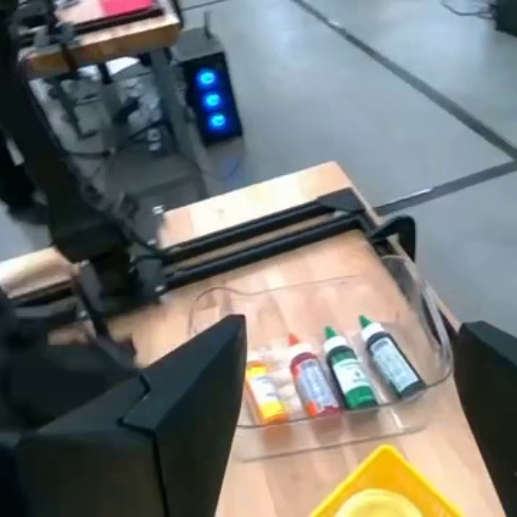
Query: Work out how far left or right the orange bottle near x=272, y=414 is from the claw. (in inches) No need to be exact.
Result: 2 in left
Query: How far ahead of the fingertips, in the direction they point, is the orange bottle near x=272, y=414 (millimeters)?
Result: around 300 mm
